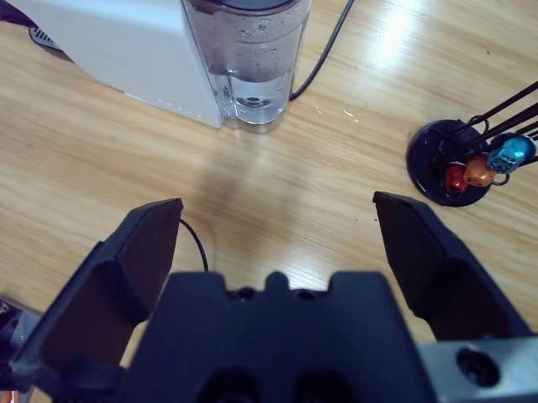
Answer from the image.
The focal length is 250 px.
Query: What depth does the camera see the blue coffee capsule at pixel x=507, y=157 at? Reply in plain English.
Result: The blue coffee capsule at pixel x=507, y=157 appears at a camera distance of 8.2 in.
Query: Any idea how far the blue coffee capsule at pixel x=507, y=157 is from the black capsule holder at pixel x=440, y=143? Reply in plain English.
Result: In the real scene, the blue coffee capsule at pixel x=507, y=157 and the black capsule holder at pixel x=440, y=143 are separated by 4.1 in, point to point.
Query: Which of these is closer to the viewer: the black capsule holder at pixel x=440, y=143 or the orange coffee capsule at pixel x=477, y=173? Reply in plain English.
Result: Comparing the black capsule holder at pixel x=440, y=143 with the orange coffee capsule at pixel x=477, y=173, the nearer to the camera is the orange coffee capsule.
